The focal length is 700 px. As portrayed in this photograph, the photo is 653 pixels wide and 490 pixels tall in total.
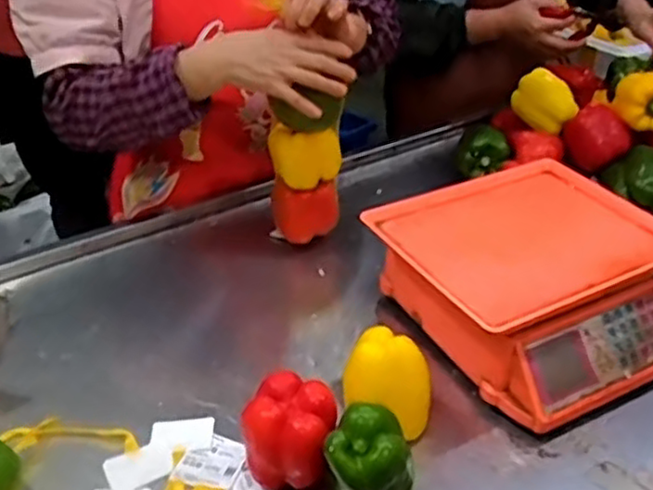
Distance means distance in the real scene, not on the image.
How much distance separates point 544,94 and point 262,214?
0.463m

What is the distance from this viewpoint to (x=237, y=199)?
1.051 metres

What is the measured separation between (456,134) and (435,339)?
1.715 feet

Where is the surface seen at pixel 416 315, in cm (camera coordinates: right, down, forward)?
(10.6, 8.2, 80.7)

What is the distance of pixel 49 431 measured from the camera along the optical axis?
27.31 inches

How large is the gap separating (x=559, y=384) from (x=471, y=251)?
168mm

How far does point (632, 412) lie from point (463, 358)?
178 millimetres

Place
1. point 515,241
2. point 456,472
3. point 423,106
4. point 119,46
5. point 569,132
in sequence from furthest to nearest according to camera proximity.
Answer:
point 423,106
point 569,132
point 119,46
point 515,241
point 456,472

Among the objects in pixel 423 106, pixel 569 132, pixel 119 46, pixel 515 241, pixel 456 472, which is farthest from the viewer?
pixel 423 106

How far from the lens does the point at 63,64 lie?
83.9 centimetres

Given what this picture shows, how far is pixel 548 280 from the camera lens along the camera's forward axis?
0.713 metres

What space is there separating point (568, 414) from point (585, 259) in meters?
0.176

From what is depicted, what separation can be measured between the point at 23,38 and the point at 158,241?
0.976 feet

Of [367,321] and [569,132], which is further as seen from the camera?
[569,132]

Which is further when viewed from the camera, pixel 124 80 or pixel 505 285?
pixel 124 80

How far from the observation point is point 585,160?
102.4 centimetres

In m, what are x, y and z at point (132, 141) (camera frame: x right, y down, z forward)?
(-0.234, -0.125, 0.855)

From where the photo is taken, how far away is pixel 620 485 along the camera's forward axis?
0.632 m

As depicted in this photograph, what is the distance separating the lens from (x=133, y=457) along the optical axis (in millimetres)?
669

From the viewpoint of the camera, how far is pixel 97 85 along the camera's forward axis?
0.822 meters

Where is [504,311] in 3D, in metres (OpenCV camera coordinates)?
(0.170, 0.063, 0.658)

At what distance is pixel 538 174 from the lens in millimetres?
866

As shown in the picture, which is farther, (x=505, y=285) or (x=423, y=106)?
(x=423, y=106)
